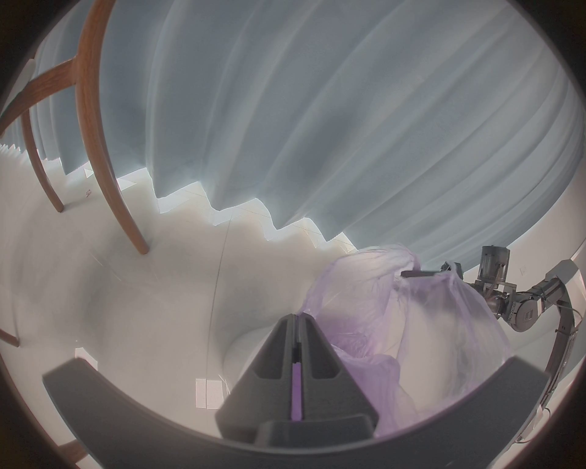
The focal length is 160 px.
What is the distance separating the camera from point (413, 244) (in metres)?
0.682

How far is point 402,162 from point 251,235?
0.497m

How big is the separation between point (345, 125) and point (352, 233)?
492 millimetres

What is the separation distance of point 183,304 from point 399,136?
2.232ft

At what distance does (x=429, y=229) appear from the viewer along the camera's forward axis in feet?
1.927

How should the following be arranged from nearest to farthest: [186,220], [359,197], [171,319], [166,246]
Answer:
1. [171,319]
2. [166,246]
3. [186,220]
4. [359,197]

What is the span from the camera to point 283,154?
1.296 ft

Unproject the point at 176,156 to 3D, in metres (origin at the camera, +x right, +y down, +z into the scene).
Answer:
(-0.283, -0.192, 0.307)

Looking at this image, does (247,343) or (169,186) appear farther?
(169,186)

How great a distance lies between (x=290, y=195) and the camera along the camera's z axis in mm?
462

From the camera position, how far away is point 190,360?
243 mm

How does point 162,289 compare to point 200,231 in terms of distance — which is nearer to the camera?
point 162,289

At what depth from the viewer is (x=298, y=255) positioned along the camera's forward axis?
0.562m

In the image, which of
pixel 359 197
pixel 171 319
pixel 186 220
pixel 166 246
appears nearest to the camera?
pixel 171 319

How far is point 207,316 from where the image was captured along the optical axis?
313 mm

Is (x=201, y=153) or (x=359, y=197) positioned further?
(x=359, y=197)

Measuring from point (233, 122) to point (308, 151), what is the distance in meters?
0.188

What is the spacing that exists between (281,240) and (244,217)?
0.481 feet

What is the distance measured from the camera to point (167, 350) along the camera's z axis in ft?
0.758

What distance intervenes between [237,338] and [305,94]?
1.844 feet

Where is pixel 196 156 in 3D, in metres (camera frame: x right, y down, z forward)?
(-0.257, -0.209, 0.357)

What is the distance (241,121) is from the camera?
9.92 inches

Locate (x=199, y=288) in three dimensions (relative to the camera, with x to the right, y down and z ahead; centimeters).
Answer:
(-22.3, 12.7, 33.6)
